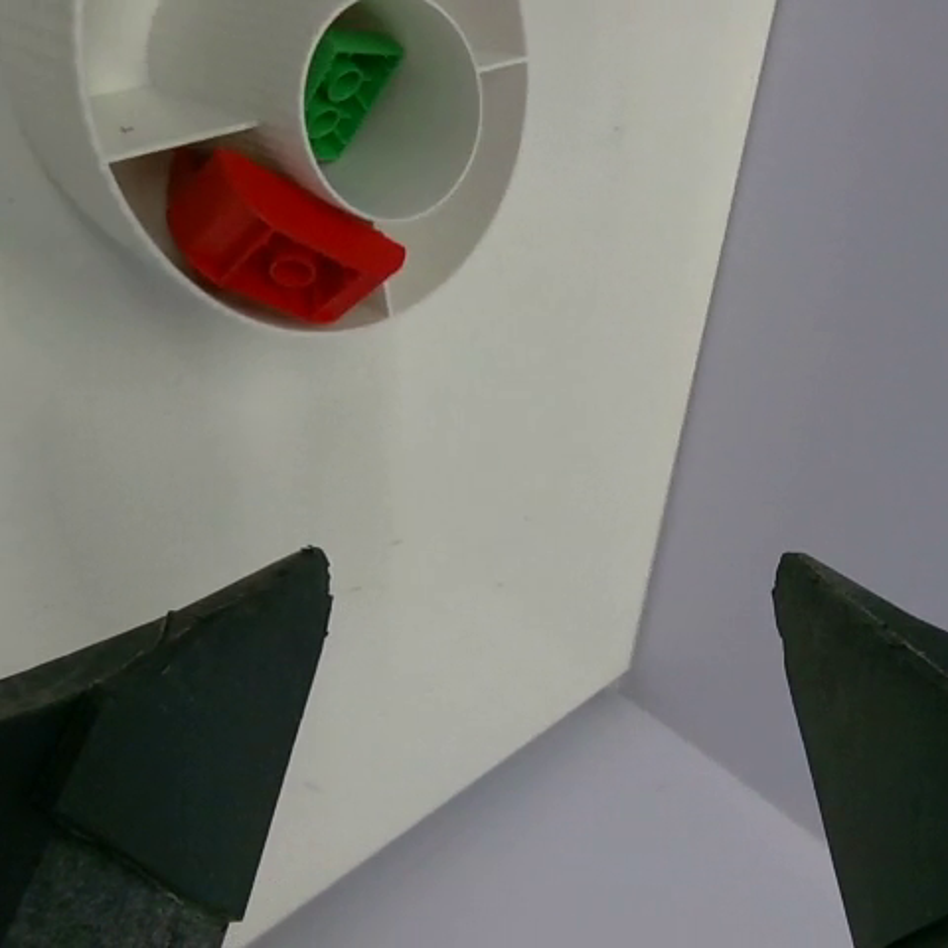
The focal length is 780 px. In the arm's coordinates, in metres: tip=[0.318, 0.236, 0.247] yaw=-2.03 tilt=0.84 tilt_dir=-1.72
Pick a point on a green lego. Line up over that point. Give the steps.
Green lego: at (352, 64)
Going straight down, the gripper lands at: (93, 252)
Gap right in the picture ≈ 0.071 m
Gap up in the picture ≈ 0.062 m
Picture right, in the arm's axes = (cos(yaw), sin(yaw)) = (cos(-2.03), sin(-2.03)) = (-0.443, -0.896)
Picture up, in the arm's axes = (-sin(yaw), cos(yaw)) = (0.896, -0.443)
Move = gap right × picture right + gap up × picture up = 0.071 × (-0.443, -0.896) + 0.062 × (0.896, -0.443) = (0.024, -0.091) m
New position = tip + move = (0.318, 0.236) + (0.024, -0.091) = (0.342, 0.145) m
Length of the move = √(0.024² + (-0.091)²) = 0.094 m
Lined up before the move (within 0.02 m)? 0.094 ≥ 0.02, so no
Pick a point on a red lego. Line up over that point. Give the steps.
Red lego: at (259, 237)
Going straight down, the gripper lands at: (93, 252)
Gap right in the picture ≈ 0.016 m
Gap up in the picture ≈ 0.028 m
Picture right, in the arm's axes = (cos(yaw), sin(yaw)) = (cos(-2.03), sin(-2.03)) = (-0.443, -0.896)
Picture up, in the arm's axes = (-sin(yaw), cos(yaw)) = (0.896, -0.443)
Move = gap right × picture right + gap up × picture up = 0.016 × (-0.443, -0.896) + 0.028 × (0.896, -0.443) = (0.018, -0.027) m
New position = tip + move = (0.318, 0.236) + (0.018, -0.027) = (0.336, 0.209) m
Length of the move = √(0.018² + (-0.027)²) = 0.032 m
Lined up before the move (within 0.02 m)? 0.032 ≥ 0.02, so no
